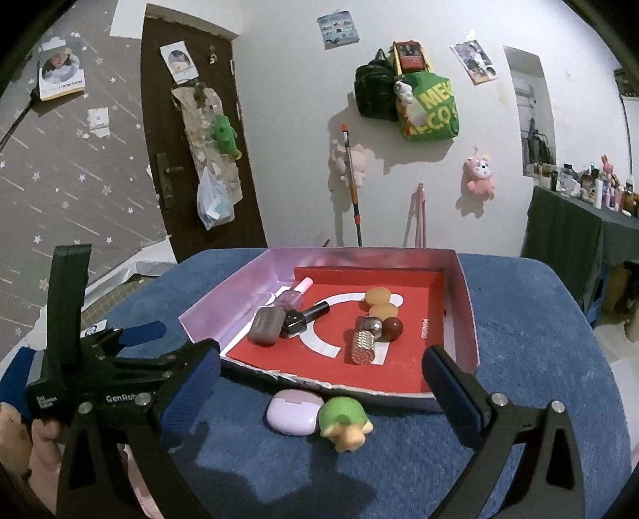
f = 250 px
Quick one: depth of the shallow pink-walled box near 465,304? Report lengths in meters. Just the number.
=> 0.221
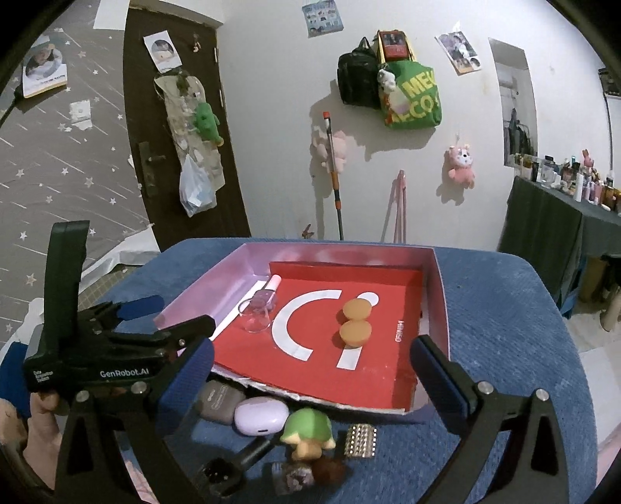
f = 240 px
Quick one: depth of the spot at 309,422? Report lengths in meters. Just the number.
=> 0.164
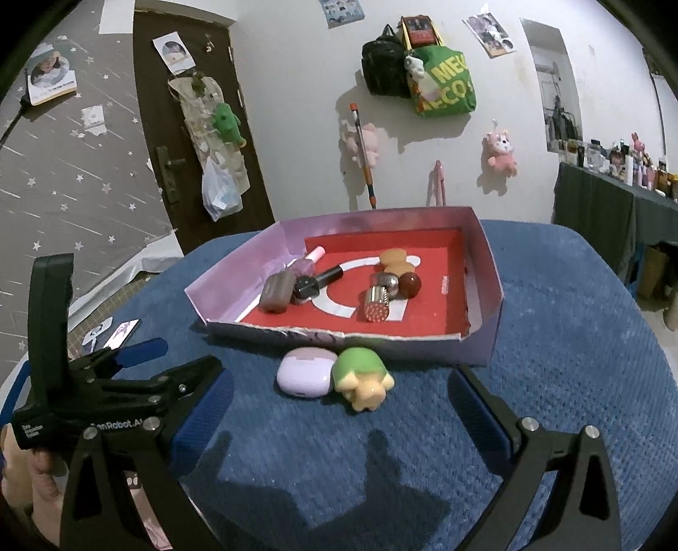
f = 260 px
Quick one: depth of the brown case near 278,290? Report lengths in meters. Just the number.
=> 0.300
